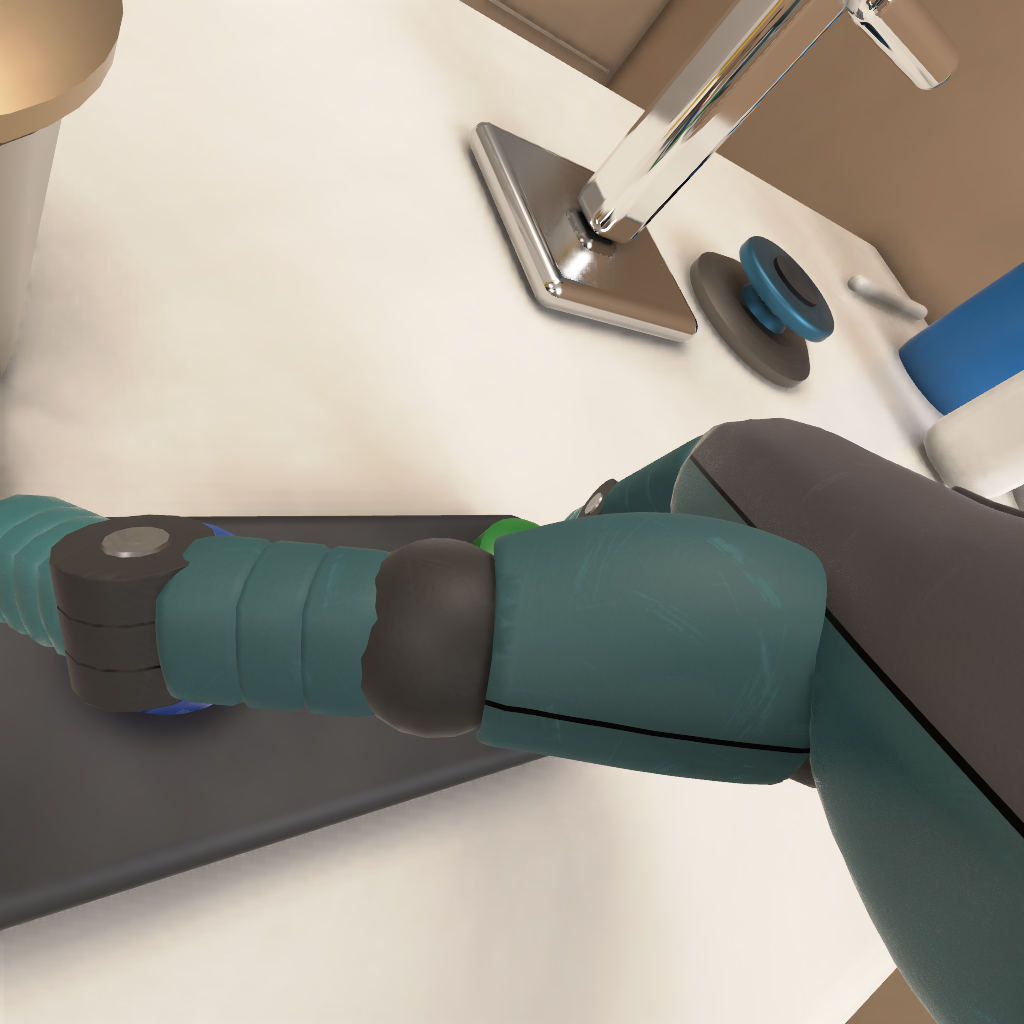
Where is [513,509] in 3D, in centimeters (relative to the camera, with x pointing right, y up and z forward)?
(0.1, 0.1, 27.1)

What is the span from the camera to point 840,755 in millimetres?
65

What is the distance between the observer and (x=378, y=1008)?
161 mm

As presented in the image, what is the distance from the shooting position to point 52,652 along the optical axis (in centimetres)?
14.0

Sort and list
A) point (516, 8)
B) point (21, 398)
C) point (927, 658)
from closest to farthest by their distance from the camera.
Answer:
point (927, 658)
point (21, 398)
point (516, 8)

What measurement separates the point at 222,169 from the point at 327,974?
271 mm

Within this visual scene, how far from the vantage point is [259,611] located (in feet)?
0.237

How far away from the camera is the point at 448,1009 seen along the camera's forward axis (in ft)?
0.555

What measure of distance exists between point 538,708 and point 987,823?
0.038m

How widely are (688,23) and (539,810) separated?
4.597 feet

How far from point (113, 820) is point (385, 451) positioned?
0.469 ft

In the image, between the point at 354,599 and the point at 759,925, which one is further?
the point at 759,925

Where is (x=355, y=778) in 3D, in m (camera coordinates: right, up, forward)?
(-0.037, -0.062, 0.163)

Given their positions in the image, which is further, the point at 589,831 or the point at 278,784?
the point at 589,831

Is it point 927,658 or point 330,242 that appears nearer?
point 927,658

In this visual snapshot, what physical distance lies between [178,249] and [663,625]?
23.3 cm

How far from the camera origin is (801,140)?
105.8 centimetres

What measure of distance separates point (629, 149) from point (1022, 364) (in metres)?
0.536

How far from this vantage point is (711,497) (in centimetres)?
10.9

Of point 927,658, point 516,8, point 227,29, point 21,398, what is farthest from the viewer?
point 516,8

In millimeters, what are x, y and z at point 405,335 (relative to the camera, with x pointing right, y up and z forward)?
(-43, 72, 285)

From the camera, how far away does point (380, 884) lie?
17.4 centimetres

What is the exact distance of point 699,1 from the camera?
1.194m
